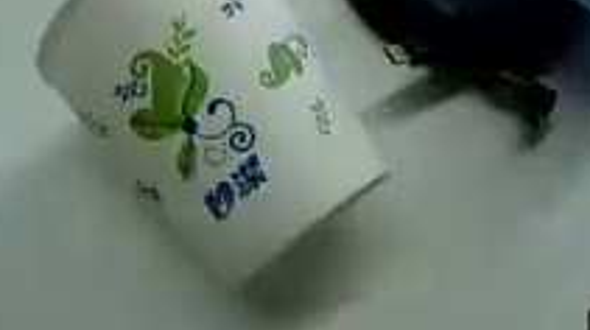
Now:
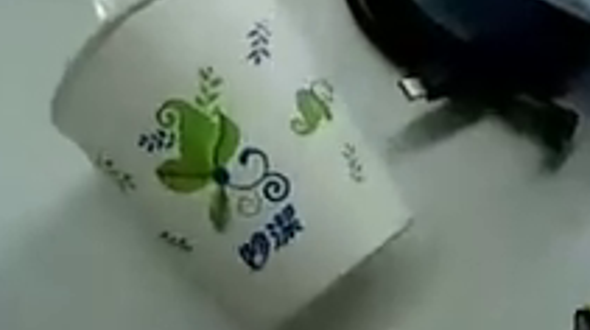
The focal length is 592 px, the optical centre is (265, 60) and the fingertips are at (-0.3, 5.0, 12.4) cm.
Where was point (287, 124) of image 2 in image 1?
[257, 76]
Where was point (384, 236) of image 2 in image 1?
[350, 190]
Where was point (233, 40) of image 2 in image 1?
out of view
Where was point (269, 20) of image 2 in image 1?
out of view
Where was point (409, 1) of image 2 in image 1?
out of view
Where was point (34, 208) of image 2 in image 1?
[16, 157]
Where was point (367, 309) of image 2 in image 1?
[338, 270]
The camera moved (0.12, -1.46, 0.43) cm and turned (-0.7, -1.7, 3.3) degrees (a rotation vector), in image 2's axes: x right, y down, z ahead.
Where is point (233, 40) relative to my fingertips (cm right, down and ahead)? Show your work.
Same point in image 1: out of view, so can't triangulate
Depth by eye: about 13.0 cm
Right of the camera = (x - centre x) * depth / focal length = (233 - 265) * 13.0 / 592 = -0.7 cm
Down from the camera = (y - centre y) * depth / focal length = (40 - 60) * 13.0 / 592 = -0.4 cm
From the fingertips = (right, down, depth) - fingertips = (-0.7, -0.4, 13.0) - (-0.3, 5.0, 12.4) = (-0.4, -5.4, 0.6) cm
Would the fingertips close on that exact spot? no
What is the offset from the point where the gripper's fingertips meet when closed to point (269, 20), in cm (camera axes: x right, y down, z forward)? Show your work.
Same point in image 1: out of view, so can't triangulate
Depth by eye: about 13.7 cm
Right of the camera = (x - centre x) * depth / focal length = (269 - 265) * 13.7 / 592 = 0.1 cm
Down from the camera = (y - centre y) * depth / focal length = (20 - 60) * 13.7 / 592 = -0.9 cm
From the fingertips = (right, down, depth) - fingertips = (0.1, -0.9, 13.7) - (-0.3, 5.0, 12.4) = (0.4, -5.9, 1.3) cm
Would the fingertips close on that exact spot? no
